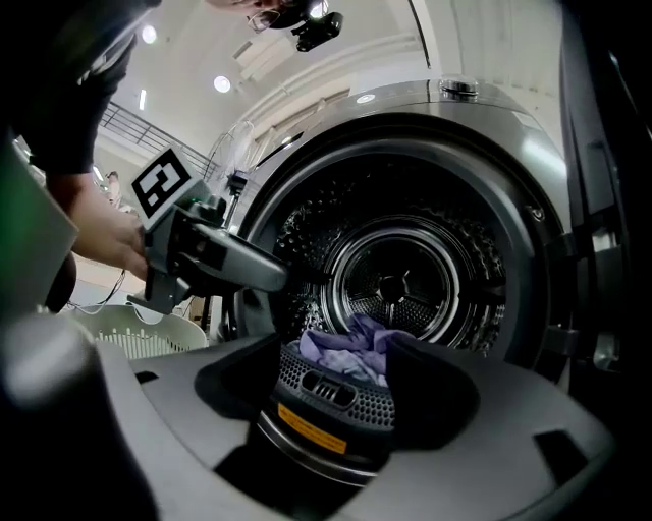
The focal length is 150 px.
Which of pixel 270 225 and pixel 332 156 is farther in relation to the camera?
pixel 270 225

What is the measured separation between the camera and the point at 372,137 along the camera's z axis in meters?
0.185

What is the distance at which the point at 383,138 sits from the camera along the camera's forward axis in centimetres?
17.6

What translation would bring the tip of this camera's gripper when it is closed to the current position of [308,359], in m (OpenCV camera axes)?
(-0.027, 0.110, 0.114)

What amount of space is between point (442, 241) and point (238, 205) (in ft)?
2.146

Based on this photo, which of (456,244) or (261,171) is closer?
(261,171)

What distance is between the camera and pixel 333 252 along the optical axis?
66.6 centimetres

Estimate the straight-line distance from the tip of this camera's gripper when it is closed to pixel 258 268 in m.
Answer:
0.073

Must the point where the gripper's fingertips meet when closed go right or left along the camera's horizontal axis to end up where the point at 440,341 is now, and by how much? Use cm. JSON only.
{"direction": "right", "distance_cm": 37.4}

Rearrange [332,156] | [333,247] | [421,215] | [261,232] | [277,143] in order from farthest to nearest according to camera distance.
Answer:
[333,247], [421,215], [277,143], [261,232], [332,156]

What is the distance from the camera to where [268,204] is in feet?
0.885

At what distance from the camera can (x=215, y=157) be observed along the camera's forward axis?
317.2 centimetres

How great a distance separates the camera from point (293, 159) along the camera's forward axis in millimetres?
249

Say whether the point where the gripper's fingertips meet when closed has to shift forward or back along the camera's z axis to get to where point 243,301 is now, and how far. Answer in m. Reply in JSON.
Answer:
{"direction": "forward", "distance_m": 0.148}

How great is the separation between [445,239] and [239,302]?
2.090 ft

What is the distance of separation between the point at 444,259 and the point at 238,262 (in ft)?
2.001

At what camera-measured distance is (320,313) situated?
0.634 meters

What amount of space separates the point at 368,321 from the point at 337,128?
0.416 m

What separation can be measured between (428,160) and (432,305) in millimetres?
503

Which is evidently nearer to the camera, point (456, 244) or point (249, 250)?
point (249, 250)

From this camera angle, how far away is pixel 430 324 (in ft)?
1.500

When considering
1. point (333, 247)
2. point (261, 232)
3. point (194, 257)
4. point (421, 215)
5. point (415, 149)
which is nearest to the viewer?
point (194, 257)

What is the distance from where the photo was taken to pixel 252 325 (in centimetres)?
25.1

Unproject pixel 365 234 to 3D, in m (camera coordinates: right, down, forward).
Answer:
(0.154, -0.105, 0.641)

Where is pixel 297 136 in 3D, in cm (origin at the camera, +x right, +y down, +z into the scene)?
(-6.4, -25.1, 26.2)

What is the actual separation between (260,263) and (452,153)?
9.29 inches

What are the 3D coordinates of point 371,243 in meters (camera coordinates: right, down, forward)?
(0.181, -0.066, 0.643)
